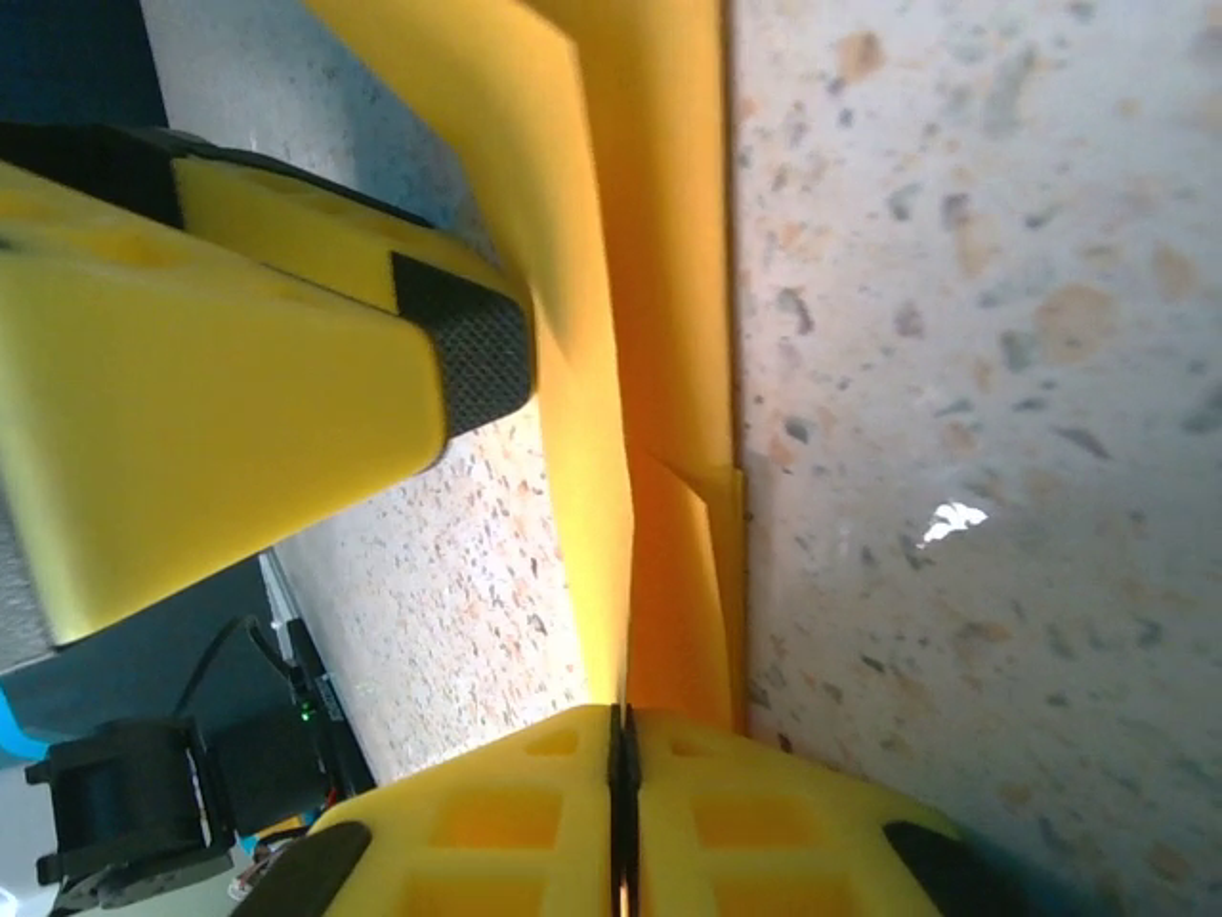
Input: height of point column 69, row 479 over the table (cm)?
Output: 5.6 centimetres
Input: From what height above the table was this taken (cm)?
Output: 4.8 centimetres
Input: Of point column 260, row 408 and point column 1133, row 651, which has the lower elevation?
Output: point column 1133, row 651
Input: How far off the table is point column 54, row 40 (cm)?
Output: 5.3 centimetres
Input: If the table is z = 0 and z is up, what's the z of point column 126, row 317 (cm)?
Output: 4.9 centimetres
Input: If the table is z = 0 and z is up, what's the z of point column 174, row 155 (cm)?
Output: 3.8 centimetres
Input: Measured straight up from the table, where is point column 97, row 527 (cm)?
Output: 5.5 centimetres
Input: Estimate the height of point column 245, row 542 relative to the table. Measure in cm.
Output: 4.4 centimetres
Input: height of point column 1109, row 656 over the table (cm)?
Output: 0.0 centimetres
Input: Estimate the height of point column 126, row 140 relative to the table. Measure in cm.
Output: 4.4 centimetres
